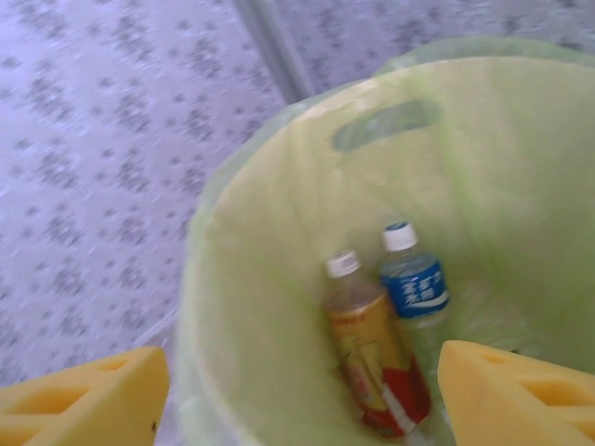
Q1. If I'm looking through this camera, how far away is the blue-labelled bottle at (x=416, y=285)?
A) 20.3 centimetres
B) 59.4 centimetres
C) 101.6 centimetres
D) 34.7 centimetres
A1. D)

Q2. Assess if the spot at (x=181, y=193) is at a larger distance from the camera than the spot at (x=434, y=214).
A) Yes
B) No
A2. A)

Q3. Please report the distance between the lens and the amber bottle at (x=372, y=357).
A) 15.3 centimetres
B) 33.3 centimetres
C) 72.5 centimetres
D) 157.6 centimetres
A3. B)

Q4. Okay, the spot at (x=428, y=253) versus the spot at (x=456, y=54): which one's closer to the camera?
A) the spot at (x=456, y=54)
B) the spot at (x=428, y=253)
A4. A)

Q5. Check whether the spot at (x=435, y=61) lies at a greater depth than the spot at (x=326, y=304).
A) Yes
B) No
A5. B)

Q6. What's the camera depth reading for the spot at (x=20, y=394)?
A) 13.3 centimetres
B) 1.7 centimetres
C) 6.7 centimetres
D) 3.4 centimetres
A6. C)

